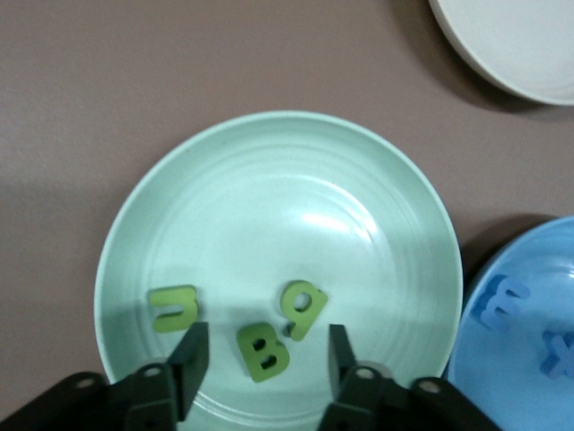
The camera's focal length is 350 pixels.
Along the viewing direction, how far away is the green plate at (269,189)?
That's 0.199m.
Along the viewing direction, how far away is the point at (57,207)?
That's 0.183m.
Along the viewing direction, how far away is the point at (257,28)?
That's 0.200m.
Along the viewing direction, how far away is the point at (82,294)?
That's 0.187m.
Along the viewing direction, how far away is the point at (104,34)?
That's 0.184m.
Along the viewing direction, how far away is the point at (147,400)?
That's 0.094m.
